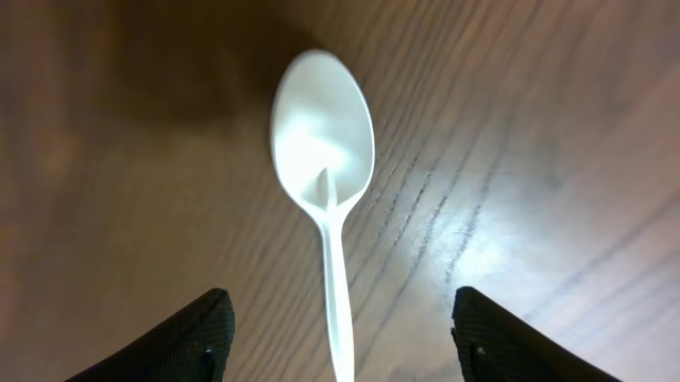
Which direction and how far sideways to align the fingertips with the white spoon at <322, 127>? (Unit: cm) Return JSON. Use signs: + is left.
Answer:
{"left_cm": 0.6}
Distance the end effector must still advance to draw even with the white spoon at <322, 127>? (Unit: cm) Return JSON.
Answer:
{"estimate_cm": 5.5}
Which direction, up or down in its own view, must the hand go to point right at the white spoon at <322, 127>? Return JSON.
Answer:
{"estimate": "up"}
